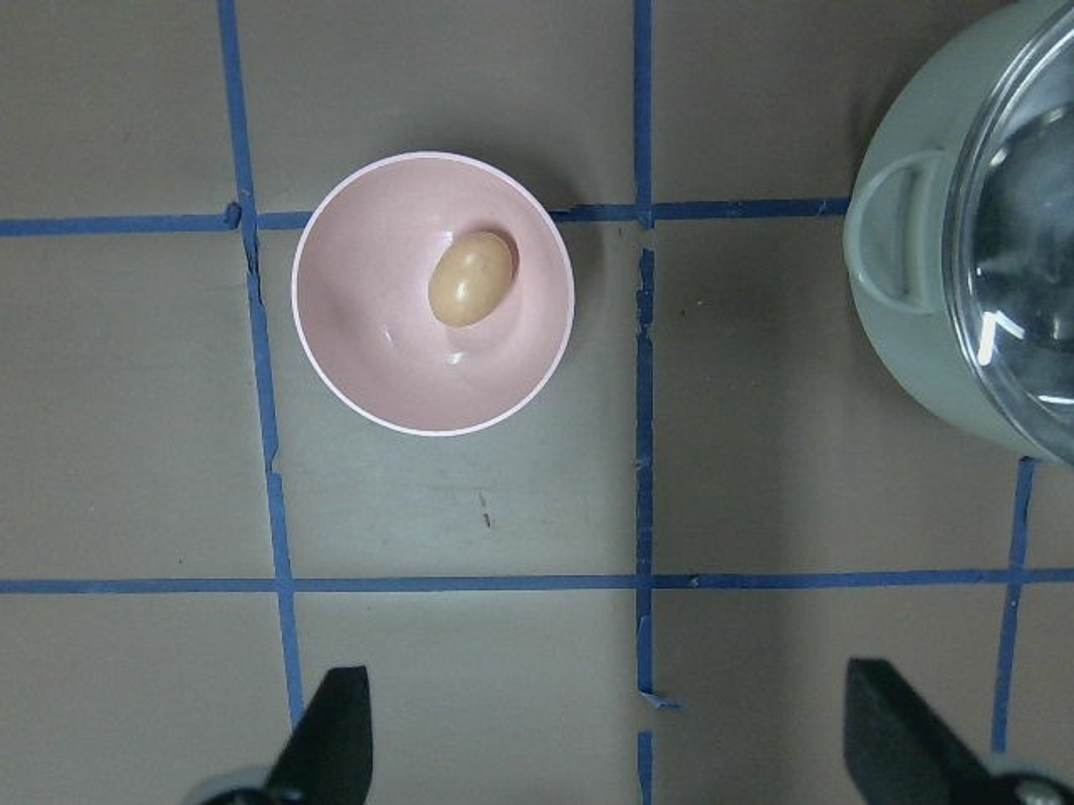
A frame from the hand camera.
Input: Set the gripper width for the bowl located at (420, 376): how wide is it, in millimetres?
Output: approximately 147 mm
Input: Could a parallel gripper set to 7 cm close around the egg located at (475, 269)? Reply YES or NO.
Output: YES
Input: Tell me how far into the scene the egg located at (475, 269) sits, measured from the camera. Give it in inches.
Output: approximately 17.1 in
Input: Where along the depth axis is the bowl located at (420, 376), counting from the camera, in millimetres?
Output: approximately 463 mm
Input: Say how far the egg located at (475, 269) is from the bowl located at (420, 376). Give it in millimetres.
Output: approximately 75 mm
